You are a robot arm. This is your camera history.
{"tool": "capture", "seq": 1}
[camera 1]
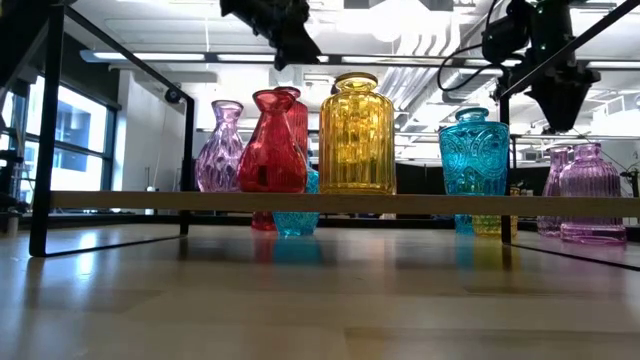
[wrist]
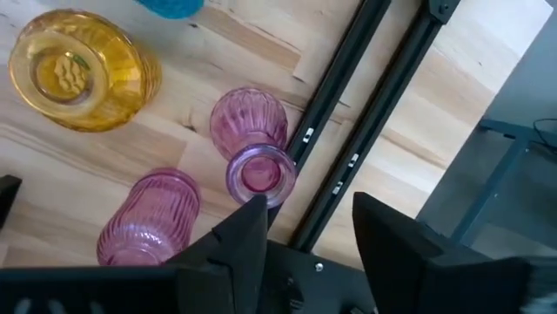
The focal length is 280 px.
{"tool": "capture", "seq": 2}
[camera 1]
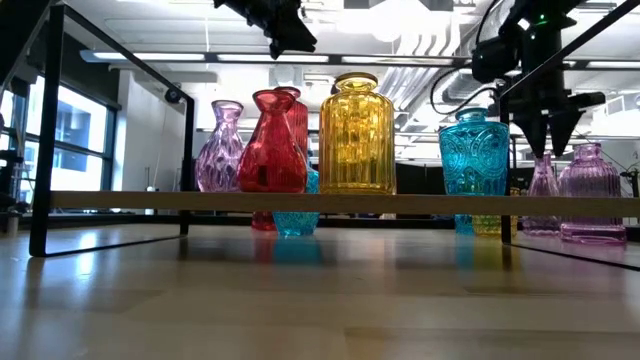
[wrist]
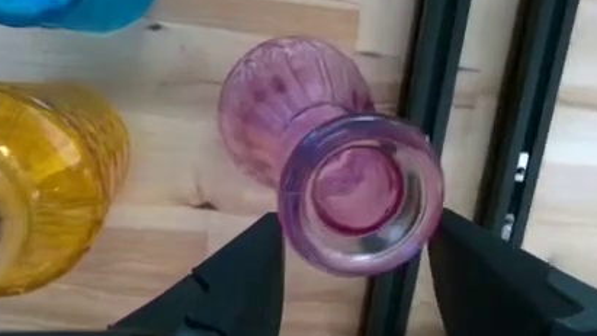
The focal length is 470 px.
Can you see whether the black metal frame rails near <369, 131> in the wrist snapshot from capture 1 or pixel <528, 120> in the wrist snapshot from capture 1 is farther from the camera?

pixel <528, 120> in the wrist snapshot from capture 1

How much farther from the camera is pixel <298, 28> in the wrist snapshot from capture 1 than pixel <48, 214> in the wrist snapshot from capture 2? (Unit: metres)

0.115 m

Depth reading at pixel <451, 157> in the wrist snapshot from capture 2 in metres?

about 0.252 m

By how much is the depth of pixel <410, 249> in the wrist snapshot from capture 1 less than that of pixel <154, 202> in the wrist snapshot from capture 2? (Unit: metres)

0.176 m

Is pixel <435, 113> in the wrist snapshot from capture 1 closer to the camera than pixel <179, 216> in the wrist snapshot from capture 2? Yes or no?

no

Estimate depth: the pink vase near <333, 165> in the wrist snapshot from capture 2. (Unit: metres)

about 0.097 m

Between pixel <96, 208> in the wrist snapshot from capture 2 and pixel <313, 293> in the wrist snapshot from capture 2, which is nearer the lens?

pixel <96, 208> in the wrist snapshot from capture 2

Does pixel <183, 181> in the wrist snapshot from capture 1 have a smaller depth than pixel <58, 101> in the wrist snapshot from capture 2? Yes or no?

no

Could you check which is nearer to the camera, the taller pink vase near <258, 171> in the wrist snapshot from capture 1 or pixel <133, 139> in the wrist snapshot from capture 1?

the taller pink vase near <258, 171> in the wrist snapshot from capture 1

